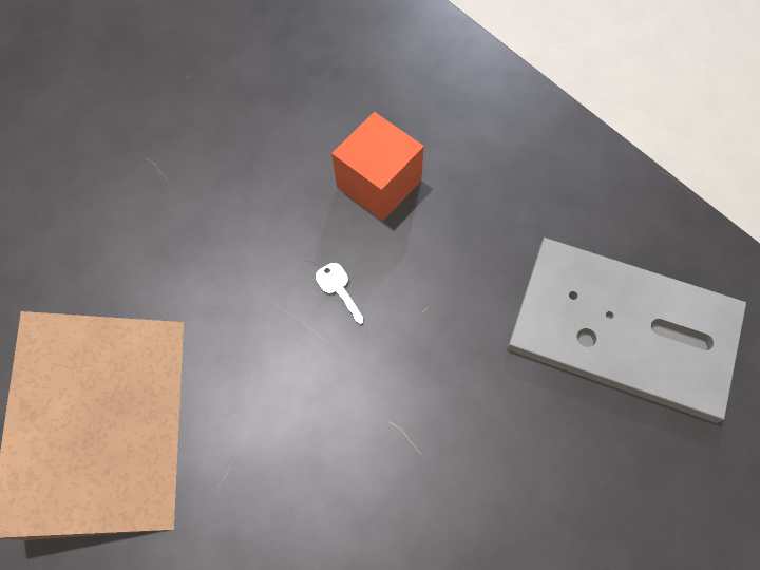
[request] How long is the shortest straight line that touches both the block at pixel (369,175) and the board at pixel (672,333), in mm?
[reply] 93 mm
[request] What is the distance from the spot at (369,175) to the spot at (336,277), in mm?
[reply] 69 mm
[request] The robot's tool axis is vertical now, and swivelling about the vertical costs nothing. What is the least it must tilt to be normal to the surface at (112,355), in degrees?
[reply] 24°
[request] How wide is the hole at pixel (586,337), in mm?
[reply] 12 mm
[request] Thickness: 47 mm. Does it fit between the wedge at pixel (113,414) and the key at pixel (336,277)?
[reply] Yep
